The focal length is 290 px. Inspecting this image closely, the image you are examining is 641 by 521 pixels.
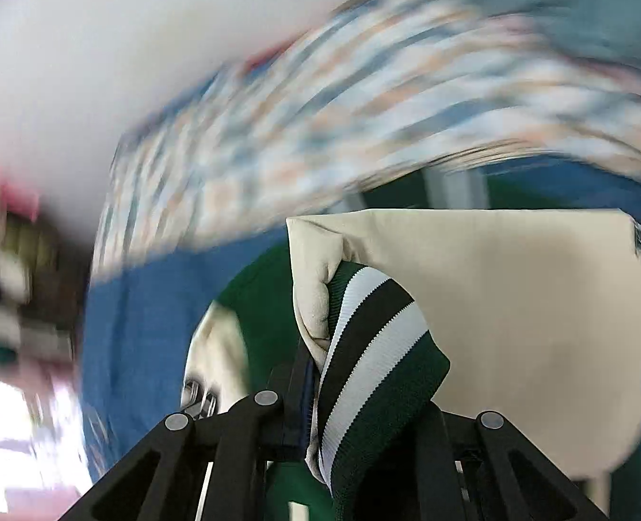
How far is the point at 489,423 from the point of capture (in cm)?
6.1

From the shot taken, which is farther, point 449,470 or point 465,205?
point 465,205

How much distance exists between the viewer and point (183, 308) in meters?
0.308

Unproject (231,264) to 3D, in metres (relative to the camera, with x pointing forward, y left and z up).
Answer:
(0.305, 0.096, -0.004)

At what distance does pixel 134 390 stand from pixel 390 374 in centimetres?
36.7

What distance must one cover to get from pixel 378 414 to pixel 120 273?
0.470 m

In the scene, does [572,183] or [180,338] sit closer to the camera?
[572,183]

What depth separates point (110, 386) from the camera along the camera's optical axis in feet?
1.024

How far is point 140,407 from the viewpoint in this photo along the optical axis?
27.8 centimetres

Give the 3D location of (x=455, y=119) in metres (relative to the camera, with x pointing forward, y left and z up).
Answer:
(0.254, -0.138, 0.147)

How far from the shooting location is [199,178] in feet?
1.301

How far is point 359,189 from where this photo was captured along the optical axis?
27.2cm

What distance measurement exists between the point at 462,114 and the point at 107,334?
55.6cm

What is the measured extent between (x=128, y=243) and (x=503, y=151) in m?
0.538

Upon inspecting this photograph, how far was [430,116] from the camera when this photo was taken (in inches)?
10.62

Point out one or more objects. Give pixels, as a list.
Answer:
- striped cuff (373, 370)
- checked cloth (335, 108)

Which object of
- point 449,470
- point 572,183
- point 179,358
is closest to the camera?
point 449,470

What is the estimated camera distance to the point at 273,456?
6.3 cm
